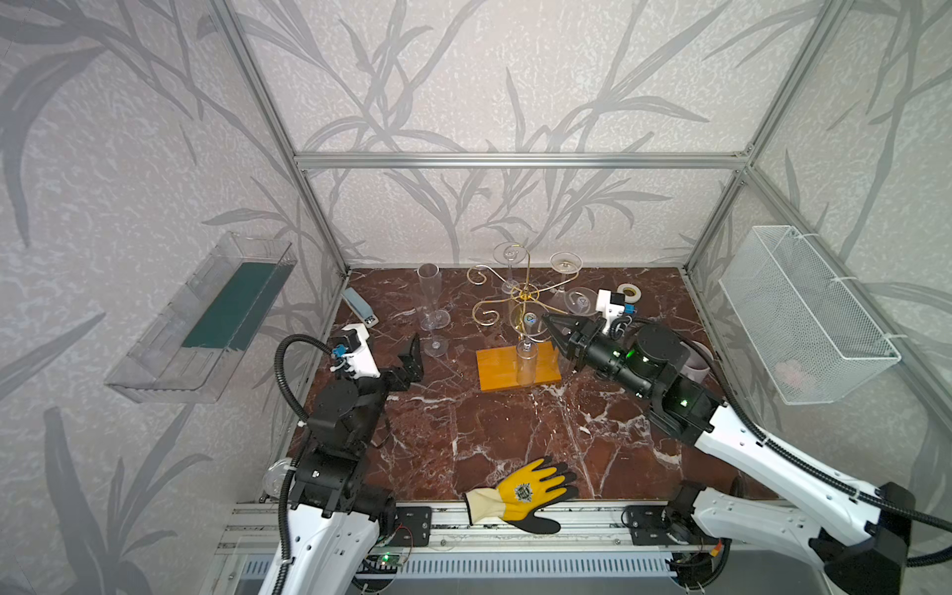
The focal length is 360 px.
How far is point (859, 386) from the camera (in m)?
0.665
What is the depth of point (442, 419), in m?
0.906
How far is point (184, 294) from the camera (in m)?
0.658
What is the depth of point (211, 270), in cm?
71.6
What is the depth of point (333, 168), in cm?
100.3
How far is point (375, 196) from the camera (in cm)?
106.8
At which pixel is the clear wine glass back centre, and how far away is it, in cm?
(510, 254), 78.8 cm
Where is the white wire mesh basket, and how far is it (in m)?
(816, 340), 0.637 m
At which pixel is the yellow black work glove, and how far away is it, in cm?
(544, 482), 79.0 cm
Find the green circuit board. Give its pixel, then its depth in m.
(393, 560), 0.714 m
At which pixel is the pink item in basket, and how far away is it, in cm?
(785, 371), 75.3 cm
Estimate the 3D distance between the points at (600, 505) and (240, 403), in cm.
81.6
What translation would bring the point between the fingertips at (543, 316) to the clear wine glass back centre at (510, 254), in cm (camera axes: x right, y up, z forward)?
-5.5, 12.7, 14.5
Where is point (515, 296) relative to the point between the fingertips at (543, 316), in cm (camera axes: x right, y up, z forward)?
-4.6, 3.5, 9.4
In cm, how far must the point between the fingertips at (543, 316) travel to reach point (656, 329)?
19.7
